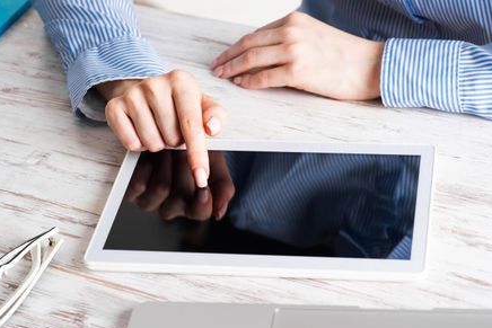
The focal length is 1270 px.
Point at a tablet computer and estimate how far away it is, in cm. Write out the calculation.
Location: (271, 211)
Edges: (102, 218), (430, 201)
Apparent span = √((430 - 102)² + (218 - 201)²) = 328 px
Physical span ≈ 24.5 cm
Distance = focal length · physical span / apparent span = 1270 · 24.5 / 328 = 94.9 cm
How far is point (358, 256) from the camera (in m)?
0.91
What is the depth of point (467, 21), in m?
1.19
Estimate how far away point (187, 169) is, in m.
1.00
